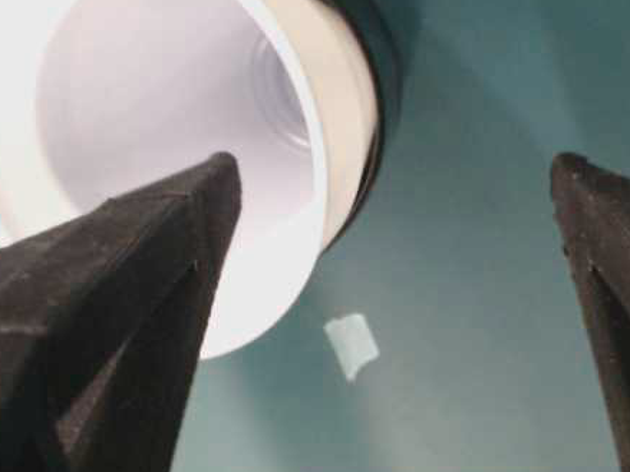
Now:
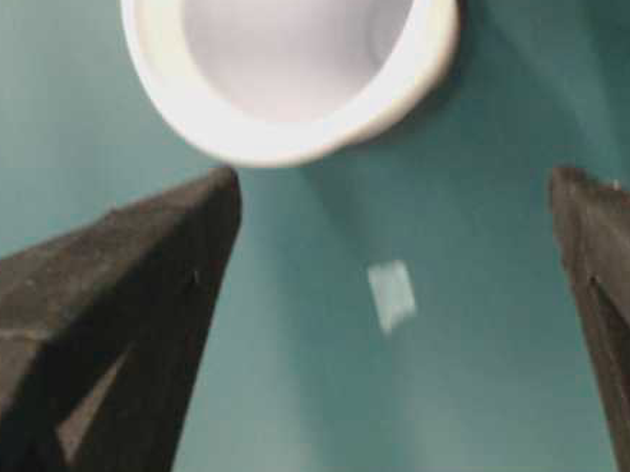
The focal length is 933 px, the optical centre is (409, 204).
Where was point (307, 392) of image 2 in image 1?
[279, 447]
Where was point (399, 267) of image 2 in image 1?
[358, 319]
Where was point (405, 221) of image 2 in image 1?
[359, 273]
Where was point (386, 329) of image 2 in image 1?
[350, 377]
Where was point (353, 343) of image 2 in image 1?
[319, 397]
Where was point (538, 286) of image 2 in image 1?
[509, 326]
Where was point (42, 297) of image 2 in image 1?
on the gripper
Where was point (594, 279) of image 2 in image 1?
on the gripper
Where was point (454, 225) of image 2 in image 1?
[412, 273]
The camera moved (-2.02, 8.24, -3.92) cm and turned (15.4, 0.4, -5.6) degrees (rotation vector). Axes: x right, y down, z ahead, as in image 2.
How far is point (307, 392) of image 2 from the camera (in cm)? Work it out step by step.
Same point in image 1: (279, 447)
Lens distortion: small
Corrected for the turn = (279, 447) rotated by (-15.4, -0.4, 5.6) degrees = (218, 726)
Disparity in y = 726 − 392 = 334 px
Pixels from centre = 726 − 204 = 522 px
Depth = (focal length × move down − pixels from centre × move ahead) ÷ disparity = (933 × 8.24 − 522 × (-3.92)) ÷ 334 = (7687.92 − (-2046.24)) ÷ 334 = 9734.16 ÷ 334 = 29.1 cm
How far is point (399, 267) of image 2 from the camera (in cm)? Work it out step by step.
Same point in image 1: (358, 319)
Lens distortion: small
Corrected for the turn = (358, 319) rotated by (-15.4, -0.4, 5.6) degrees = (323, 582)
Disparity in y = 582 − 267 = 315 px
Pixels from centre = 582 − 204 = 378 px
Depth = (focal length × move down − pixels from centre × move ahead) ÷ disparity = (933 × 8.24 − 378 × (-3.92)) ÷ 315 = (7687.92 − (-1481.76)) ÷ 315 = 9169.68 ÷ 315 = 29.1 cm
